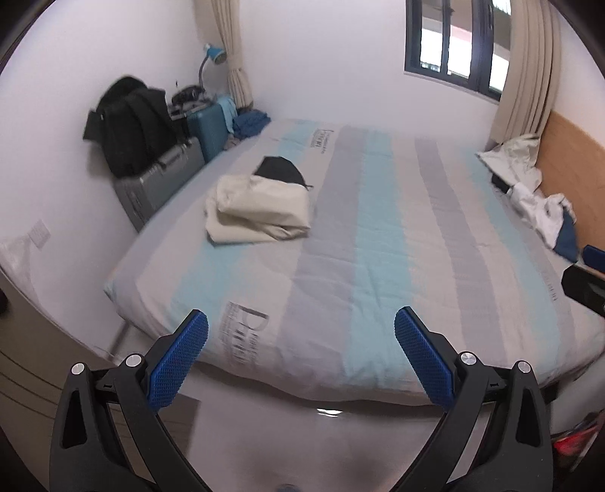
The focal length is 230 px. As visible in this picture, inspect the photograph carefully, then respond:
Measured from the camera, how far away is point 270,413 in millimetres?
711

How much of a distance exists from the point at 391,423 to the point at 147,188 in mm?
1355

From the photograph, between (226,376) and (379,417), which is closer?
(379,417)

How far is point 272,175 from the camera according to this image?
0.683 meters

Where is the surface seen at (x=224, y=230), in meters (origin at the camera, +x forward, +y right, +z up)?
(0.614, -0.215, 0.049)

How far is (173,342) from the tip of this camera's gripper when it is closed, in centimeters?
7.3

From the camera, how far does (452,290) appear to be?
1.686 feet

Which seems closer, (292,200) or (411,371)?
(411,371)

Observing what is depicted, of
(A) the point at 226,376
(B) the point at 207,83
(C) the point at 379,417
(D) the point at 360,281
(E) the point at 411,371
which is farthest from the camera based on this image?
(B) the point at 207,83

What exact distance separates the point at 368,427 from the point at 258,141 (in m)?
1.478

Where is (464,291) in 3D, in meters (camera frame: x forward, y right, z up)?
(0.506, 0.437, -0.117)

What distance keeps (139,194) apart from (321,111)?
1138mm

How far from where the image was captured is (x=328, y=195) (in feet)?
2.628

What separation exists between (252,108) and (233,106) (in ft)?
0.619

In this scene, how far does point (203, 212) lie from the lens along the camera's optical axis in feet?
2.390

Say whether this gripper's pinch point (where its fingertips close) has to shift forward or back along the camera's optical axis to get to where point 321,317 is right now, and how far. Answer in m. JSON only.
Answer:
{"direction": "forward", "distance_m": 0.347}

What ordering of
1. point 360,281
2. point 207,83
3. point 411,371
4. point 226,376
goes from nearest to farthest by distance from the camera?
point 411,371 < point 360,281 < point 226,376 < point 207,83

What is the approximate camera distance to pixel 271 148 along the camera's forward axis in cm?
113.5

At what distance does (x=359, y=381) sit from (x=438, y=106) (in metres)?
1.481

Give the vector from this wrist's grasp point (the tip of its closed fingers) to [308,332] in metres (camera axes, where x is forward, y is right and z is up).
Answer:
(0.323, 0.012, -0.137)

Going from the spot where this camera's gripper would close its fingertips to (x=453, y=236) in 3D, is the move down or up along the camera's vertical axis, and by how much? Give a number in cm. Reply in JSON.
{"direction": "up", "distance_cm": 7.4}

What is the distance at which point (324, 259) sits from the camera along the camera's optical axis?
59.3 centimetres

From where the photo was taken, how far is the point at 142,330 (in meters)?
0.583

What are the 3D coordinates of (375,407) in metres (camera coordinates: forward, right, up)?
(0.705, 0.279, -0.612)

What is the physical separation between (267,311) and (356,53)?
138.3 cm

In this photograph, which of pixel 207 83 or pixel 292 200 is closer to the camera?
pixel 292 200

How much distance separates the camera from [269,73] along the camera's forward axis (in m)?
1.137
